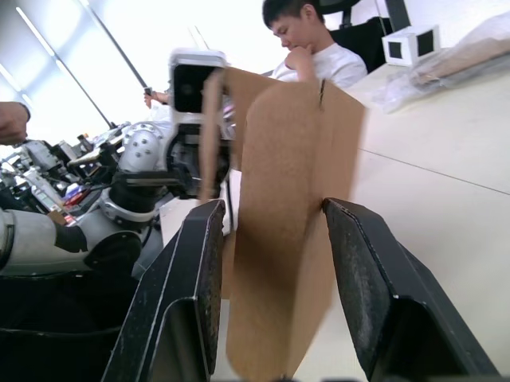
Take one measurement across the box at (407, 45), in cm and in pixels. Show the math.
Actual size ~ 12.9 cm
Edges: (383, 48), (439, 43)
Size in pixels = sqrt((439 - 383)**2 + (48 - 43)**2) = 56 px
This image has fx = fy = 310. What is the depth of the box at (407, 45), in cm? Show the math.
Distance = focal length * actual size / size in pixels = 310 * 12.9 / 56 = 71.4 cm
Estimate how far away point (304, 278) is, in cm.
9.7
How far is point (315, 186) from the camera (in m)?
0.10
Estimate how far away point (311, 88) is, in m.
0.09
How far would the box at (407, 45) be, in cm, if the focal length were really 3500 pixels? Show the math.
Distance = focal length * actual size / size in pixels = 3500 * 12.9 / 56 = 806.2 cm
